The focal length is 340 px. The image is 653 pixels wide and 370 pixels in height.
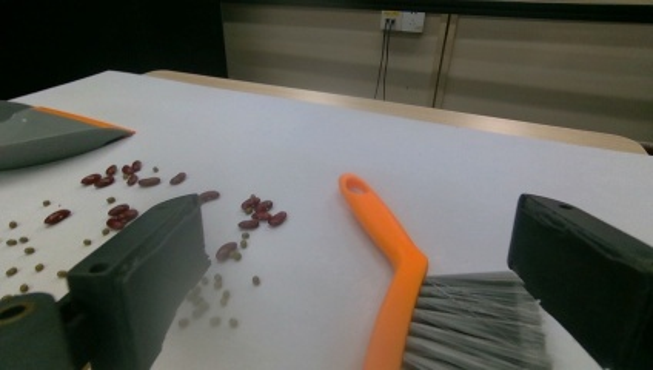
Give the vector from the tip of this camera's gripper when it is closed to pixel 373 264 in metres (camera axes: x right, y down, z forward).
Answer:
(0.021, 0.044, 0.099)

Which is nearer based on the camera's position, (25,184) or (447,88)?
(25,184)

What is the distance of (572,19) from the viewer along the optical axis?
850 mm

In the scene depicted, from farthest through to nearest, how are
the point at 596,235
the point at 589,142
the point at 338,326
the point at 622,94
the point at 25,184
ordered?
the point at 622,94, the point at 589,142, the point at 25,184, the point at 338,326, the point at 596,235

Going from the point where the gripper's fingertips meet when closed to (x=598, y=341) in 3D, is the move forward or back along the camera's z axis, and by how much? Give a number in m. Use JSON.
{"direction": "back", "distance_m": 0.049}

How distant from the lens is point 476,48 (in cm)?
127.8

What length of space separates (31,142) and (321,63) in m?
1.34

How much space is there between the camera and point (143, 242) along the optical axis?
67 millimetres

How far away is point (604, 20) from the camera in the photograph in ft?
2.71

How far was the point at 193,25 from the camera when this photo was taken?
1253 mm

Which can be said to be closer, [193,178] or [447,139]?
[193,178]

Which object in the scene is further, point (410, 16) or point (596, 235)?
point (410, 16)

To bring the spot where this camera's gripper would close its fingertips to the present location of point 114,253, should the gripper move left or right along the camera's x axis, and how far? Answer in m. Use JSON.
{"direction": "left", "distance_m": 0.049}

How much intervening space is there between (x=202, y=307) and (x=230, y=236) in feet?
0.19

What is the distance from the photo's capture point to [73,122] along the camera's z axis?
0.39m

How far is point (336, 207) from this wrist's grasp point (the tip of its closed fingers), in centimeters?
14.9

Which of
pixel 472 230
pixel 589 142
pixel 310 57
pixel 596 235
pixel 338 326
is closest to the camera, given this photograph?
pixel 596 235

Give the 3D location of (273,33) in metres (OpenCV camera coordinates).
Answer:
(-0.242, -0.694, 1.534)

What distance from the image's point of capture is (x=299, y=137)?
0.36 meters

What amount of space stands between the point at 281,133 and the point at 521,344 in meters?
0.29

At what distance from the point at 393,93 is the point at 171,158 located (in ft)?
4.19

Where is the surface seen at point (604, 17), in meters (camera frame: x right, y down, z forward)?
(0.689, -0.411, 0.824)

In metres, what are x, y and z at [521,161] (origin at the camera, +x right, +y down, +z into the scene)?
(0.186, -0.022, 0.317)

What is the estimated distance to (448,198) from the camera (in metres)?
0.27

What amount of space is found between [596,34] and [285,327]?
1.43 metres

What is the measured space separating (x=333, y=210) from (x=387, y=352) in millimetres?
120

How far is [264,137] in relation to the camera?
1.192ft
